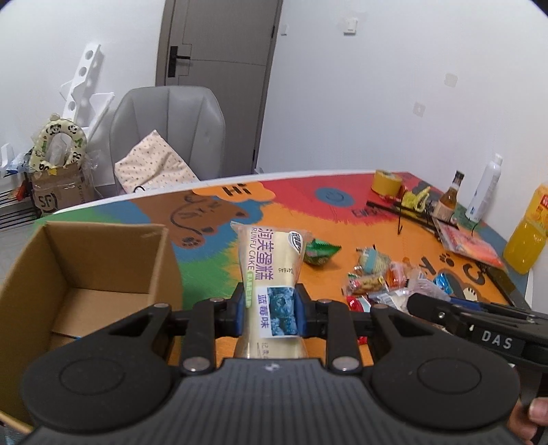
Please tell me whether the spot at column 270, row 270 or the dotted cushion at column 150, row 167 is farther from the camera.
The dotted cushion
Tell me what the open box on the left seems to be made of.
It seems to be made of cardboard.
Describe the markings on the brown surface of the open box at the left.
Darker brown blotches
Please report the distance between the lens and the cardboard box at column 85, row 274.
About 0.24 m
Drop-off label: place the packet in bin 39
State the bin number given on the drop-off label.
The packet should go in bin 39.
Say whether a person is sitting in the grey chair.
No, the chair is empty.
